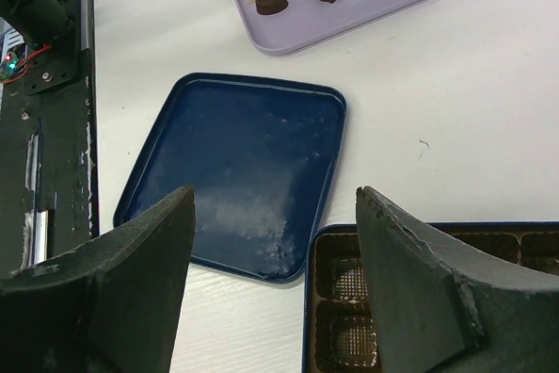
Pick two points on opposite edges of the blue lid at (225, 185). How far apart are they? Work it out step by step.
Physical size ≈ 19.0 cm
Edge pixels: (205, 264), (255, 77)
Size in the image = sqrt((255 - 205)^2 + (264 - 77)^2) = 194 px
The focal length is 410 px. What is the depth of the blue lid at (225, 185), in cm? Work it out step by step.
Depth = focal length * physical size / size in the image = 410 * 19.0 / 194 = 40.2 cm
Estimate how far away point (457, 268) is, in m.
0.07
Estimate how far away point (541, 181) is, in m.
0.31
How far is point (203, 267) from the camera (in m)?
0.34
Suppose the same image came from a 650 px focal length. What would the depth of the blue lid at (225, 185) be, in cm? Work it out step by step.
Depth = focal length * physical size / size in the image = 650 * 19.0 / 194 = 63.7 cm
